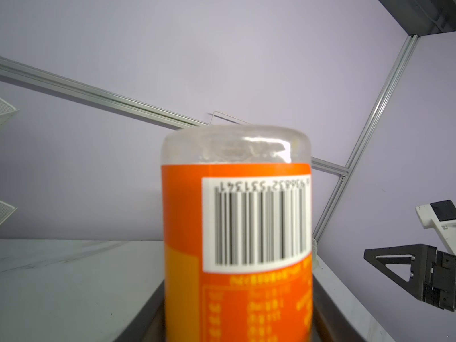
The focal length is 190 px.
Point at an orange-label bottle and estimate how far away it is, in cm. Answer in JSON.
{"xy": [239, 280], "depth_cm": 5.4}
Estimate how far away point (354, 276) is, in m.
0.828
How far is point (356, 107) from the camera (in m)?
0.785
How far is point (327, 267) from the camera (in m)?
0.847
